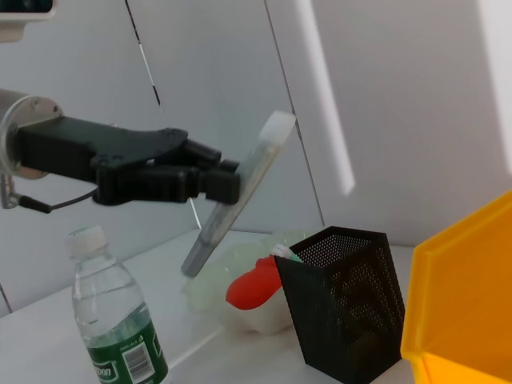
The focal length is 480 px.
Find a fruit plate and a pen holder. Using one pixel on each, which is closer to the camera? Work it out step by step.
Fruit plate: at (210, 280), depth ≈ 61.3 cm
Pen holder: at (348, 300), depth ≈ 38.6 cm
Comparison: 38.6 < 61.3
Answer: pen holder
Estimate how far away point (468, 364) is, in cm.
34.9
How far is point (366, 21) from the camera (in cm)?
58.0
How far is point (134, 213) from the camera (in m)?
1.018
